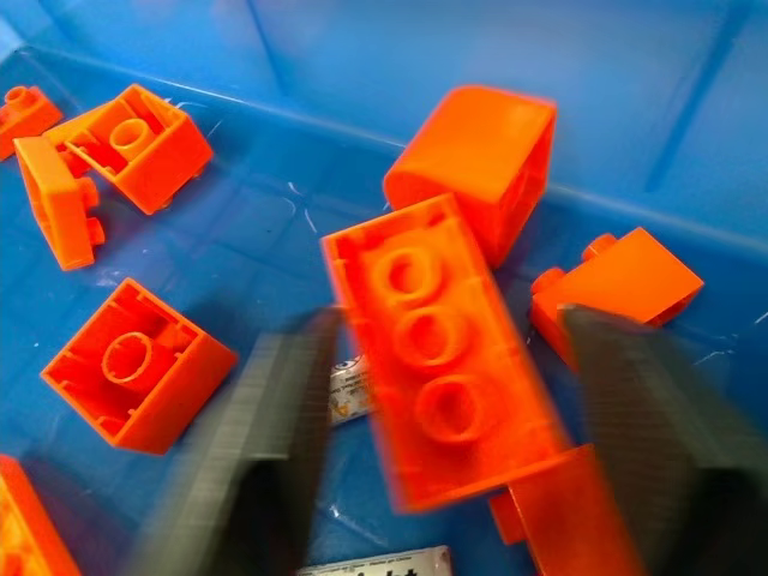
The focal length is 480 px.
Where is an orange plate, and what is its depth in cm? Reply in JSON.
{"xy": [465, 414], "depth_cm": 9.0}
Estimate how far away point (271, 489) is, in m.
0.062
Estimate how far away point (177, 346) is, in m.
0.130
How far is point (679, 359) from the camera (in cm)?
7.4
